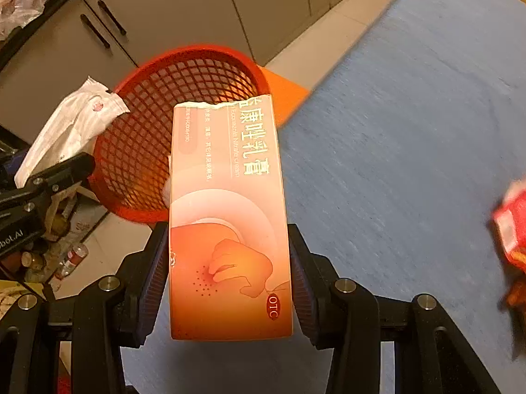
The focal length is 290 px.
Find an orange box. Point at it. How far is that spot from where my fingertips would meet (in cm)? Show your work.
Where the fingertips would meet: at (225, 233), depth ≈ 12.9 cm
Orange box: at (230, 221), depth ≈ 9.9 cm
Ahead = object depth − fingertip depth = 9.9 − 12.9 = -3.0 cm
Right of the fingertips ≈ 0.1 cm
Down from the fingertips ≈ -1.3 cm
Distance = √(ahead² + right² + down²) = √((-3.0)² + 0.1² + (-1.3)²) = 3.3 cm
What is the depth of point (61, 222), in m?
1.04
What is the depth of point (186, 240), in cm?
9.9
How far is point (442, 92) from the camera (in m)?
0.20
